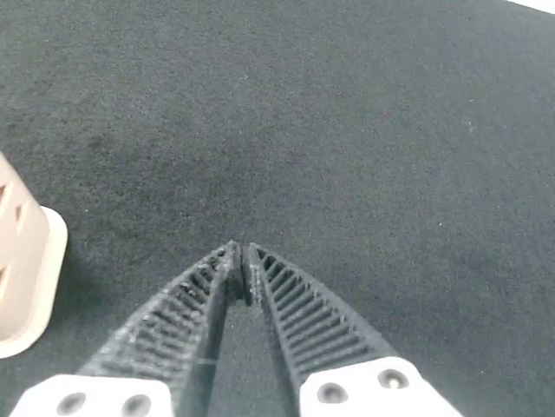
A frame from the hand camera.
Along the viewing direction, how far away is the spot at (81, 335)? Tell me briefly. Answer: Roughly 0.183 metres.
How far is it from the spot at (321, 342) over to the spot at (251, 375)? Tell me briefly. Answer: ~0.110 metres
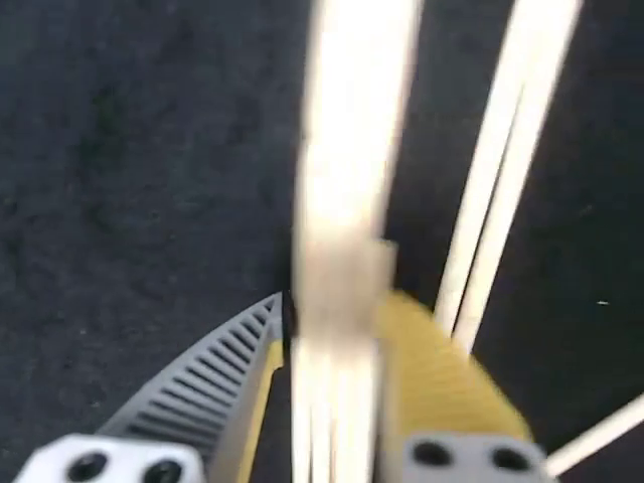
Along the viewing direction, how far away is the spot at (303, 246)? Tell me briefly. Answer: Roughly 0.119 metres.
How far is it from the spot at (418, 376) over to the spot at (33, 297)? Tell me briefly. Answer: ~0.102 metres
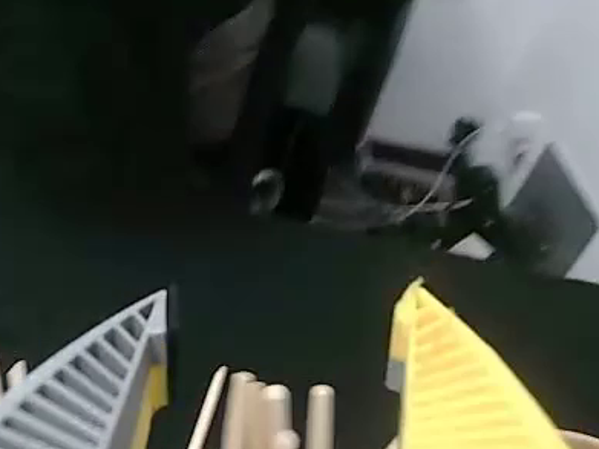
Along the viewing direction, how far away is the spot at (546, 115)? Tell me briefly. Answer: Roughly 1.472 metres.
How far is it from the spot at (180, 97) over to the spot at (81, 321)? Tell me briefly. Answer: ~0.290 metres
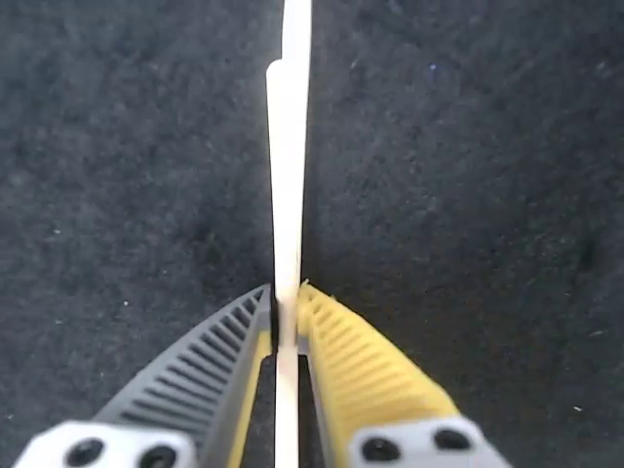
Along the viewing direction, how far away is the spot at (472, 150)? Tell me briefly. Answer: Roughly 0.103 metres.
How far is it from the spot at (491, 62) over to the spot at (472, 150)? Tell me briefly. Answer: ~0.019 metres
